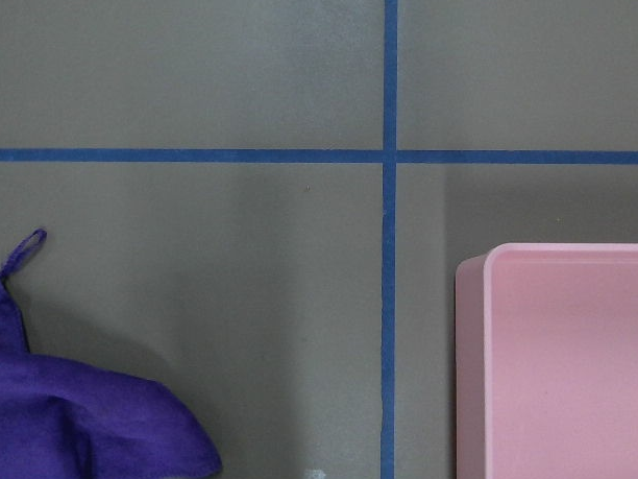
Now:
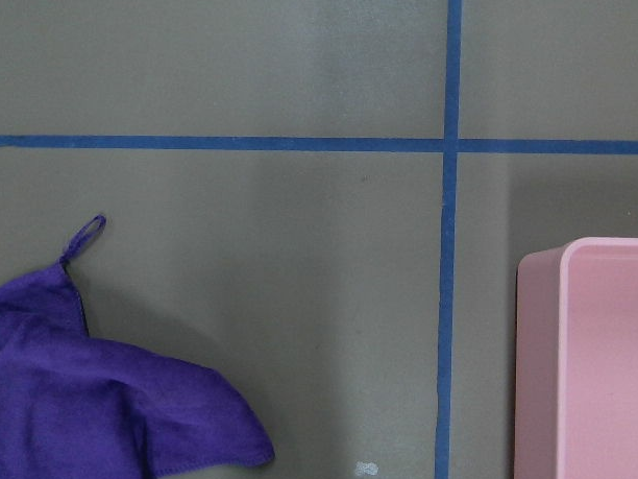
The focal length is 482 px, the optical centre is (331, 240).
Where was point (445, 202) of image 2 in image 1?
[385, 211]
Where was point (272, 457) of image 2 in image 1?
[220, 468]
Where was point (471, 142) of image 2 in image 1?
[409, 153]
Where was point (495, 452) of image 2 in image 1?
[438, 453]
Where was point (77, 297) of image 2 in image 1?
[17, 313]
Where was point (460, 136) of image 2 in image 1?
[398, 147]
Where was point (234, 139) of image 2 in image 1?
[176, 151]
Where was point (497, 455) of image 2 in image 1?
[440, 456]
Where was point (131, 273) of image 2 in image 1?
[73, 287]
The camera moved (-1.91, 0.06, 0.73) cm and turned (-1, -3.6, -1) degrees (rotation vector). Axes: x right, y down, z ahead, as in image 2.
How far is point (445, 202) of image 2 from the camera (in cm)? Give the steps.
Same point in image 1: (385, 211)
Lens distortion: small
With the camera's turn undone = (385, 211) rotated by (1, 3.6, 1) degrees = (417, 203)
Parallax in x = 417 - 445 = -28 px
Pixels from centre = 417 - 331 = 86 px
Depth = (focal length × move right - pixels from centre × move ahead) / parallax = (482 × (-1.91) - 86 × 0.73) / (-28) = (-920.62 - 62.78) / (-28) = -983.4 / (-28) = 35.1 cm
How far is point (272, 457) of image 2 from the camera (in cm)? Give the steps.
Same point in image 1: (220, 468)
Lens distortion: small
With the camera's turn undone = (220, 468) rotated by (1, 3.6, 1) degrees = (248, 453)
Parallax in x = 248 - 272 = -24 px
Pixels from centre = 248 - 331 = -83 px
Depth = (focal length × move right - pixels from centre × move ahead) / parallax = (482 × (-1.91) - (-83) × 0.73) / (-24) = (-920.62 - (-60.59)) / (-24) = -860.03 / (-24) = 35.8 cm
